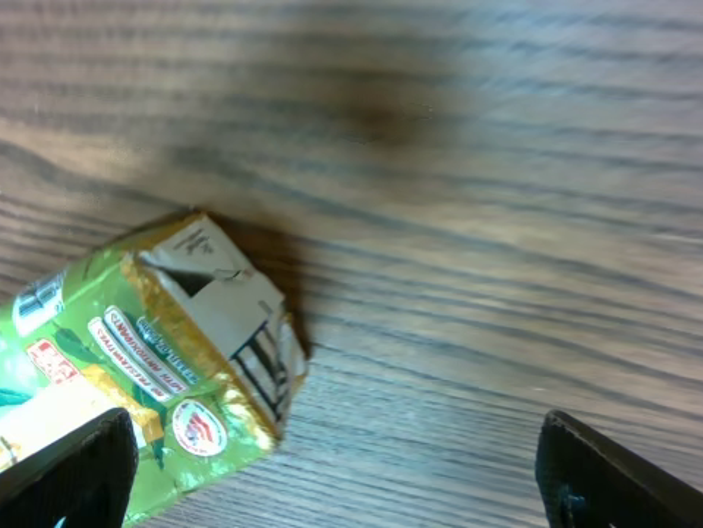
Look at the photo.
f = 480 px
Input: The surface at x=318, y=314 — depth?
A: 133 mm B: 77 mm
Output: A: 133 mm
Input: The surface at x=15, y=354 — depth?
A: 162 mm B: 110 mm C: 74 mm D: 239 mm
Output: B: 110 mm
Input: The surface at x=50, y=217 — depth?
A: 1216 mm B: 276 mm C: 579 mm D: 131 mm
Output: D: 131 mm
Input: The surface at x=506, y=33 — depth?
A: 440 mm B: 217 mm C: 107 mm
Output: C: 107 mm
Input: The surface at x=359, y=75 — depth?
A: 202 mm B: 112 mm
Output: B: 112 mm
